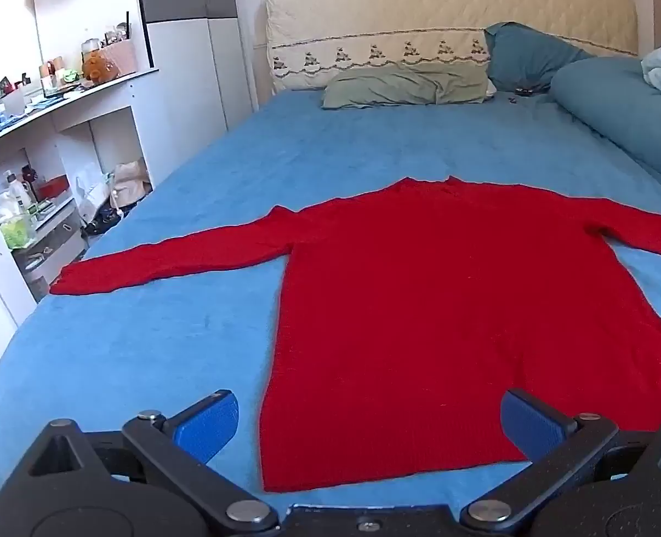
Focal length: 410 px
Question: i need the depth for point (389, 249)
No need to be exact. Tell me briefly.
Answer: 55 centimetres.

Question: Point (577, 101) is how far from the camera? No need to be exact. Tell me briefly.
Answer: The camera is 101 centimetres from point (577, 101).

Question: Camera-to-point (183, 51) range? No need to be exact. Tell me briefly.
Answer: 129 centimetres, roughly.

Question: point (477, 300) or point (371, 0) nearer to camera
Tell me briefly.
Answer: Point (477, 300) is closest.

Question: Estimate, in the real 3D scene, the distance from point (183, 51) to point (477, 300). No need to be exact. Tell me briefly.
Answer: That's roughly 140 centimetres.

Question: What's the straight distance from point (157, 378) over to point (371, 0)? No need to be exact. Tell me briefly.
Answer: Somewhere around 183 centimetres.

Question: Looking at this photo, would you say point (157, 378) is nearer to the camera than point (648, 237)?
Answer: Yep

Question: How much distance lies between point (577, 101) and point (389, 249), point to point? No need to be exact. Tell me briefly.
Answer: My estimate is 94 centimetres.

